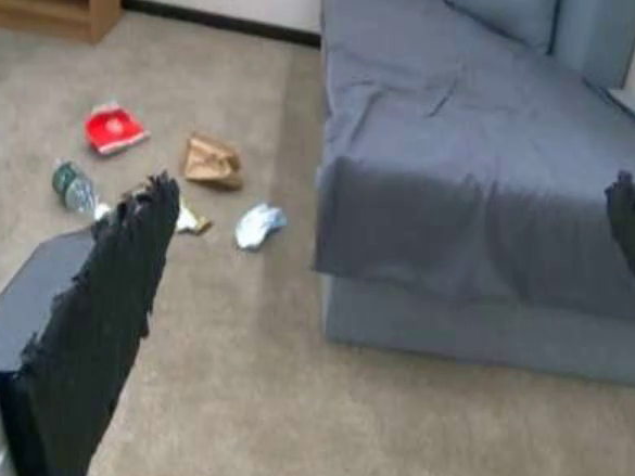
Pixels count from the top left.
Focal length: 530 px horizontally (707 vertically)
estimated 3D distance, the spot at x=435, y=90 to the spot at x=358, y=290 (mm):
353
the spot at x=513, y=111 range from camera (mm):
1043
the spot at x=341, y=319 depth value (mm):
966
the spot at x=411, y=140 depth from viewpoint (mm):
847
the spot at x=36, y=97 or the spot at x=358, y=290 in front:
spot at x=358, y=290
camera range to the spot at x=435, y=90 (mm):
1044
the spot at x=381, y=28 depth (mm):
1334
